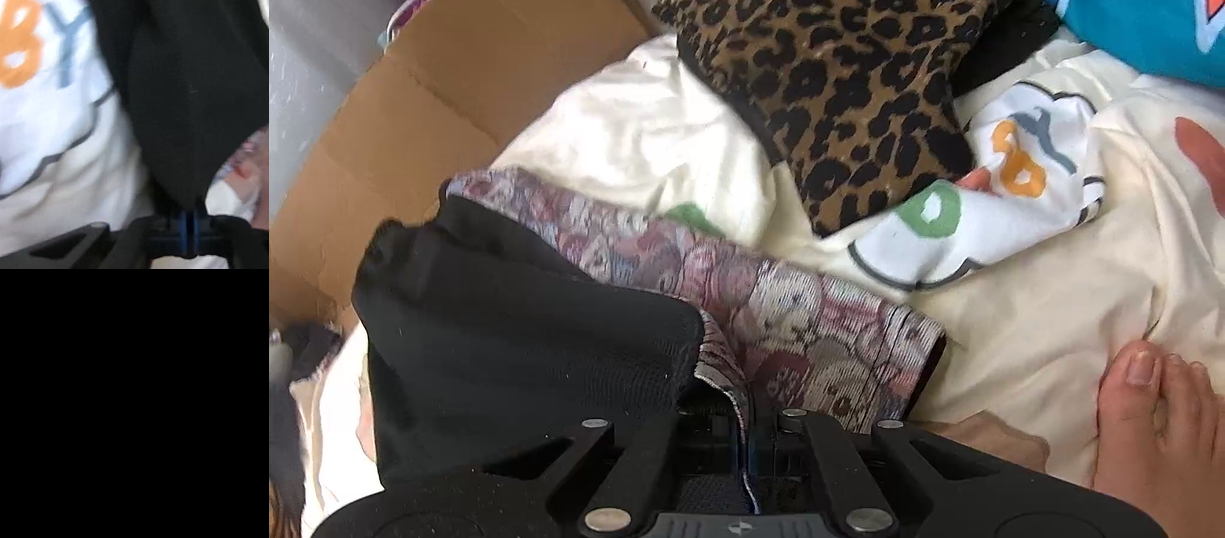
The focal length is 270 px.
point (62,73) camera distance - 4.6 inches
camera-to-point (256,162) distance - 14.6 inches
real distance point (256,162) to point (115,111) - 11.9 inches
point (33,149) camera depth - 4.1 inches
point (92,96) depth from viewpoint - 5.0 inches
